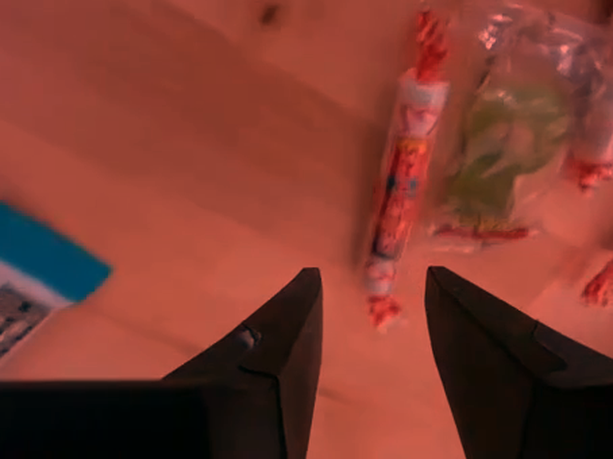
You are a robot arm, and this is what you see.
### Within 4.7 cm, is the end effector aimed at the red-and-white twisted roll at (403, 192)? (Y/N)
Y

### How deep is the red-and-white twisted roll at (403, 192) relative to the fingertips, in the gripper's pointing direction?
1.8 cm

